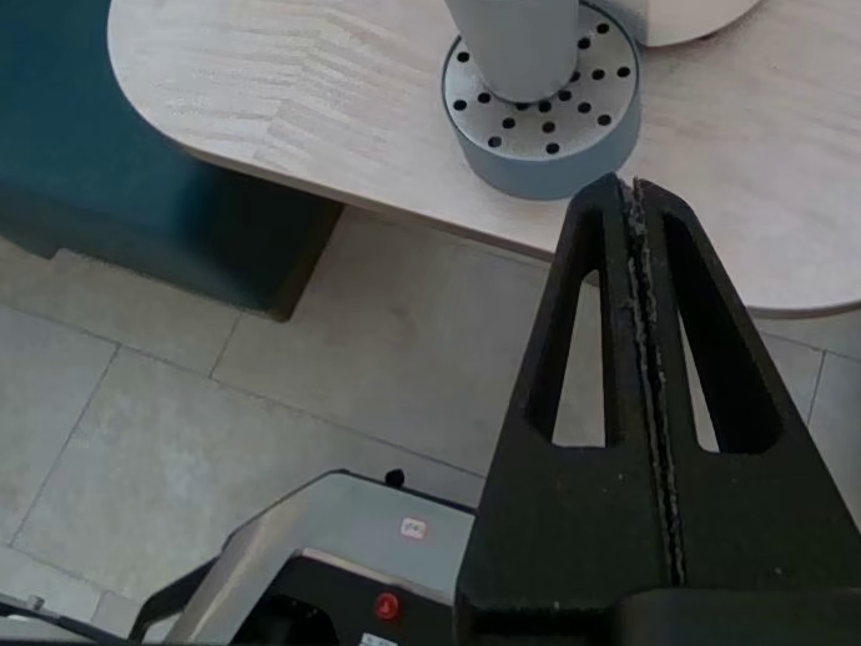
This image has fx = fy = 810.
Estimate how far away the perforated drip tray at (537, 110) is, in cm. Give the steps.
Physical size ≈ 10.9 cm
Endpoints: (455, 134), (637, 81)
Size in the image = √((637 - 455)² + (134 - 81)²) = 190 px
Distance from the camera = focal length · physical size / size in the image = 810 · 10.9 / 190 = 46.5 cm
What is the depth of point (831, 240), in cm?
46.3
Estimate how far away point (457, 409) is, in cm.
122.1
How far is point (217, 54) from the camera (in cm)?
57.8
